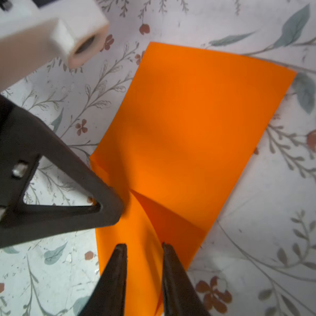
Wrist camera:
Align with the sheet at (188, 122): left or right? Answer in JSON. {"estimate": "right"}
Along the tool's pointing axis, how far past the tip is the sheet at (188, 122)? (in millimetres) Answer in JSON. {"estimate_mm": 53}
